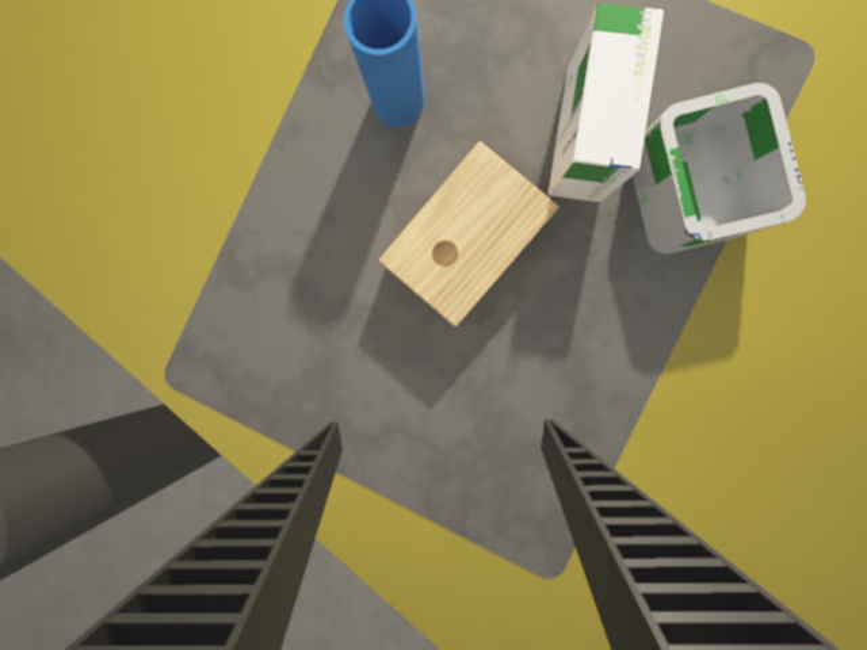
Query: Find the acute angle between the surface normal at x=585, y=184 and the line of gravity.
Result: approximately 90 degrees
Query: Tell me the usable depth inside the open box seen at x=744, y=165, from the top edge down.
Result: approximately 27mm
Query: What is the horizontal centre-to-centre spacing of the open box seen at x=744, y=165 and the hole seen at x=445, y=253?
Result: approximately 161mm
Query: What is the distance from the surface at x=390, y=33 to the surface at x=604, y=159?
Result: approximately 138mm
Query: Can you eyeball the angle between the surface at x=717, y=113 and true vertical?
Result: approximately 0 degrees
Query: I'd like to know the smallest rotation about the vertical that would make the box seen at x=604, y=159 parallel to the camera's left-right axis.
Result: approximately 81 degrees
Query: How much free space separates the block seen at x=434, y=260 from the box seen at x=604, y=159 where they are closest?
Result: approximately 12mm
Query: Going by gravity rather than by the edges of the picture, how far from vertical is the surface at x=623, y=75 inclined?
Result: approximately 90 degrees
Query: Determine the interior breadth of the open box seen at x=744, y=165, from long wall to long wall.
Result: approximately 51mm
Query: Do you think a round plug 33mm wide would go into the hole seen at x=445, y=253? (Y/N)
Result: N
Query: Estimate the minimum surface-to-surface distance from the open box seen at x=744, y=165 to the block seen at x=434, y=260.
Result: approximately 58mm
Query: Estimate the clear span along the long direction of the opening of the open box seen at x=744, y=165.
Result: approximately 63mm
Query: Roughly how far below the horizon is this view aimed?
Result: approximately 87 degrees
